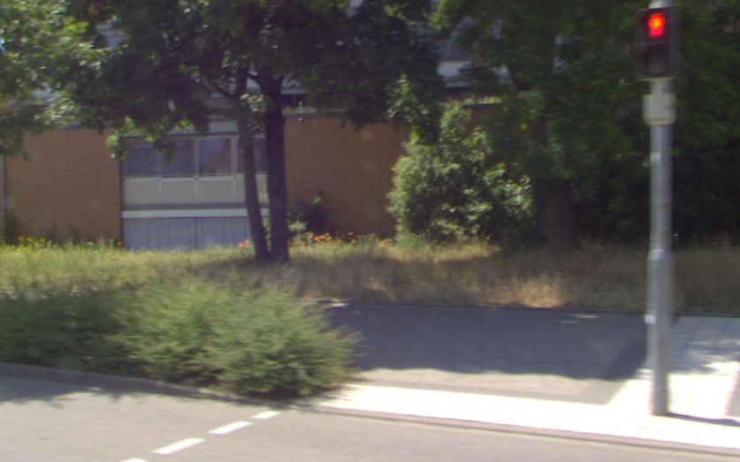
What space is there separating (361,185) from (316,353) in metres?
21.3

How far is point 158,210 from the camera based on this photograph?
102ft

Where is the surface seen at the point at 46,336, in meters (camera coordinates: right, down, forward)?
(-3.59, 1.12, 9.33)

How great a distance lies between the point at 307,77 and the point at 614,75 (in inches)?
185

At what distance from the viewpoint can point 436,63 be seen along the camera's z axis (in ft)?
45.6

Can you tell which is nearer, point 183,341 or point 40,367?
point 183,341

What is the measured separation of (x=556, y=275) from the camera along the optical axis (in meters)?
15.4

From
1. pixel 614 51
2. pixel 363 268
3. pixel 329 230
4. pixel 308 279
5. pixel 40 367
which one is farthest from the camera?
pixel 329 230

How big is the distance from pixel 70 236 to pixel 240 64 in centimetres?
1735

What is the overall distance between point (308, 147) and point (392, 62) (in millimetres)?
16440

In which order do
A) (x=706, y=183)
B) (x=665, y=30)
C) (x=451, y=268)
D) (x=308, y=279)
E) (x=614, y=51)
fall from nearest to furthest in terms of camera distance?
(x=665, y=30), (x=614, y=51), (x=308, y=279), (x=451, y=268), (x=706, y=183)

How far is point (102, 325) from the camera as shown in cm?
931

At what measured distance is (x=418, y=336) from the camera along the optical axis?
11536 millimetres

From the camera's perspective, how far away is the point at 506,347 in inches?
414

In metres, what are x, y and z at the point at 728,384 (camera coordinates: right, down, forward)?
(3.37, 1.40, 8.50)

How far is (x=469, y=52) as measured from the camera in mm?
14388

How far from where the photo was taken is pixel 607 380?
8.75 meters

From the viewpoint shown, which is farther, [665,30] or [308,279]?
[308,279]

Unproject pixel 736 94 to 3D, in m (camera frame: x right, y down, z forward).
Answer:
(6.10, -2.20, 15.13)

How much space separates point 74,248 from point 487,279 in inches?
583

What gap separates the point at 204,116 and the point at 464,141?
9.77 metres

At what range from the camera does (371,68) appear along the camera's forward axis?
13.6 meters

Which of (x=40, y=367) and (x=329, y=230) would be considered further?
(x=329, y=230)
